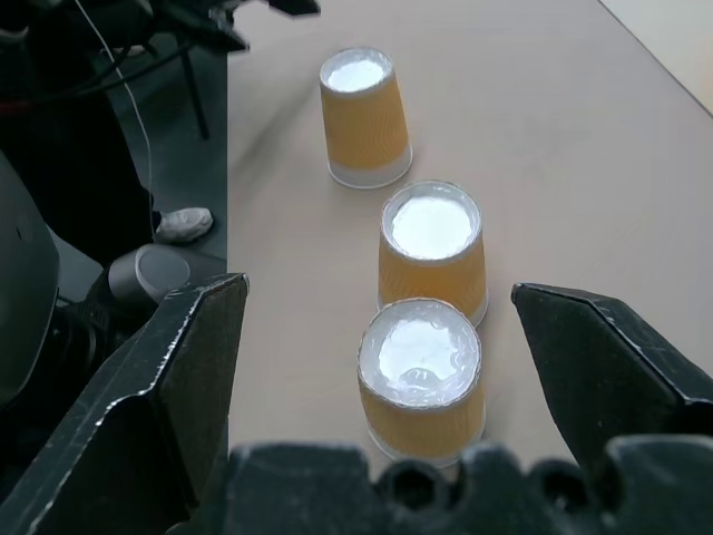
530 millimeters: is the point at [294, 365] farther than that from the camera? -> No
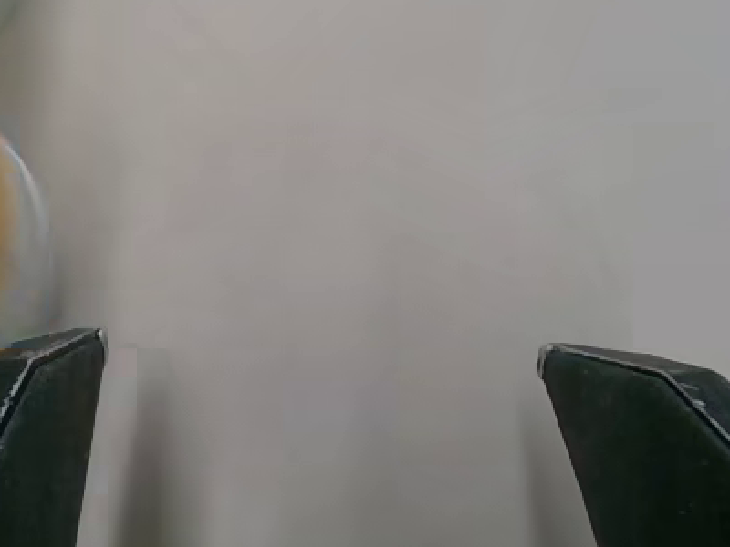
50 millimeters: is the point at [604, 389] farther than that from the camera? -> Yes
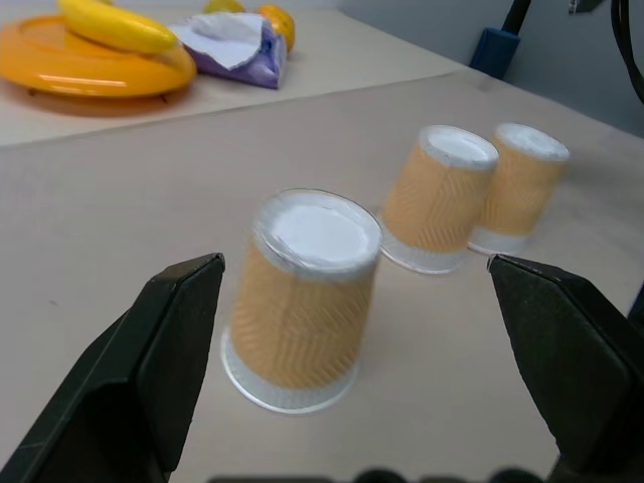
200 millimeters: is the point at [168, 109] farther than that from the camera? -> Yes
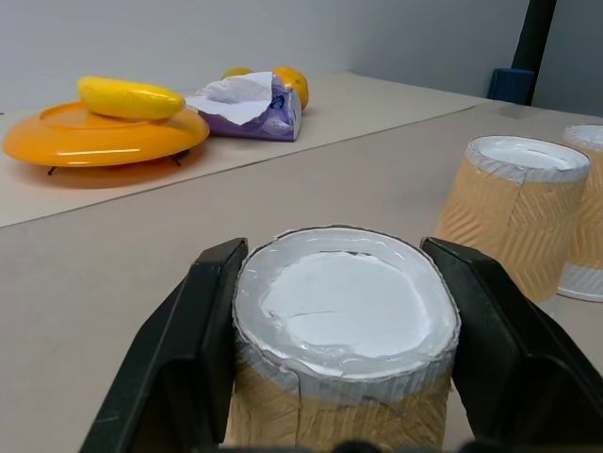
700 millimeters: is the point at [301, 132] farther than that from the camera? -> No
